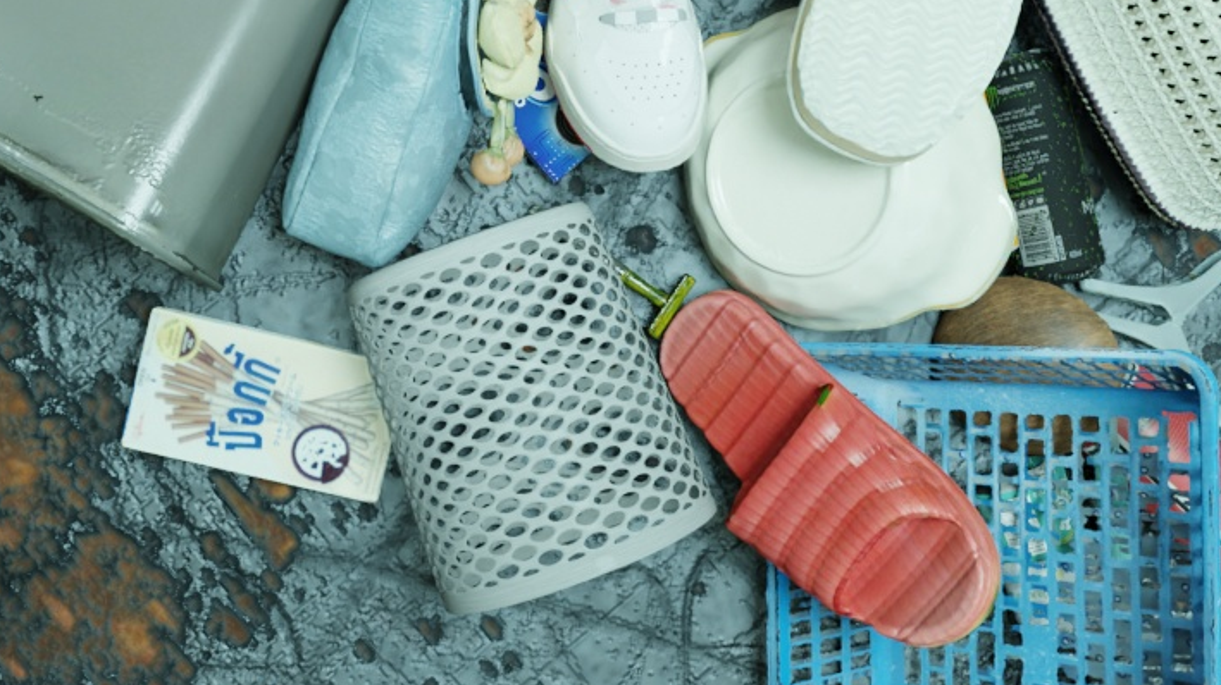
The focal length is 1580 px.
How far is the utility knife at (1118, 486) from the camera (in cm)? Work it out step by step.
Opposite edges: (1120, 417), (1120, 555)
Real span parallel to the image plane: about 8.0 cm
Apparent span = 555 - 417 = 138 px
Distance from the camera = focal length * real span / apparent span = 1580 * 8.0 / 138 = 91.6 cm
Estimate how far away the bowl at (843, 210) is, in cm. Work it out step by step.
Opposite edges: (685, 168), (1003, 168)
Real span parallel to the image plane: about 17.5 cm
Apparent span = 1003 - 685 = 318 px
Distance from the camera = focal length * real span / apparent span = 1580 * 17.5 / 318 = 86.9 cm
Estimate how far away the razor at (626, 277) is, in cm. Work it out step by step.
Opposite edges: (571, 223), (689, 298)
Real span parallel to the image plane: about 8.2 cm
Apparent span = sqrt((689 - 571)^2 + (298 - 223)^2) = 140 px
Distance from the camera = focal length * real span / apparent span = 1580 * 8.2 / 140 = 92.5 cm
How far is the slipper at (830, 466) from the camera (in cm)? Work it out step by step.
Opposite edges: (661, 338), (981, 623)
Real span parallel to the image plane: about 23.2 cm
Apparent span = sqrt((981 - 661)^2 + (623 - 338)^2) = 429 px
Distance from the camera = focal length * real span / apparent span = 1580 * 23.2 / 429 = 85.4 cm
